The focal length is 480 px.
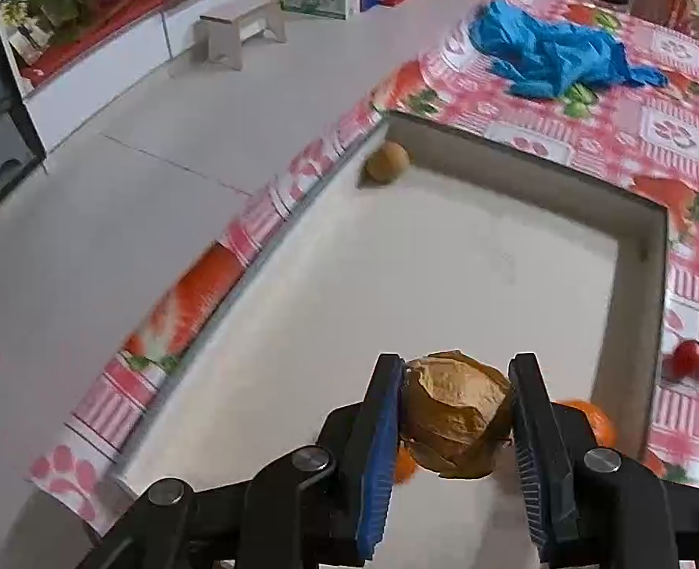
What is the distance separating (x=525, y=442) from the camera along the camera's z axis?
89mm

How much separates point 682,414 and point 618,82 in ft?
1.197

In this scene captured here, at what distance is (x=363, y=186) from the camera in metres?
0.326

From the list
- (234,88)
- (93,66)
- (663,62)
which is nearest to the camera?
(663,62)

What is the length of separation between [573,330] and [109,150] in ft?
4.608

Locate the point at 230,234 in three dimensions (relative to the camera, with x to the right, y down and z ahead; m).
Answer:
(-0.069, -0.027, 0.270)

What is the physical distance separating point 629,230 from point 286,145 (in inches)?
42.74

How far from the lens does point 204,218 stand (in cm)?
111.3

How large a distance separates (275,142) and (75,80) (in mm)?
672

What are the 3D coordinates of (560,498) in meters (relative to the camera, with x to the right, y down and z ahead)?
(0.034, 0.037, 0.070)

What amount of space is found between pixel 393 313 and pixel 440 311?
26 millimetres

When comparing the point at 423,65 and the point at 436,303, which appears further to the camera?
the point at 423,65

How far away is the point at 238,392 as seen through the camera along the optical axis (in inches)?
9.62

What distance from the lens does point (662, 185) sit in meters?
0.325

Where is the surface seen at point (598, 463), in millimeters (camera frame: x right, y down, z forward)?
(42, 33, 73)

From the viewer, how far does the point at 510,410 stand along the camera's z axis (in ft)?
0.339

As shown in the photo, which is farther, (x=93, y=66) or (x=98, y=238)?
(x=93, y=66)

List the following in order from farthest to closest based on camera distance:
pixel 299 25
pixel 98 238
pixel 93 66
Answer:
pixel 299 25 → pixel 93 66 → pixel 98 238

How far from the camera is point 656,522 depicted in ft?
0.186

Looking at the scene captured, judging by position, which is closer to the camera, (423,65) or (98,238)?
(423,65)

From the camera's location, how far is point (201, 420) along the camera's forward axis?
233 millimetres

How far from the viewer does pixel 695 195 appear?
317 mm

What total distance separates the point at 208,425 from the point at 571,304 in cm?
21.4
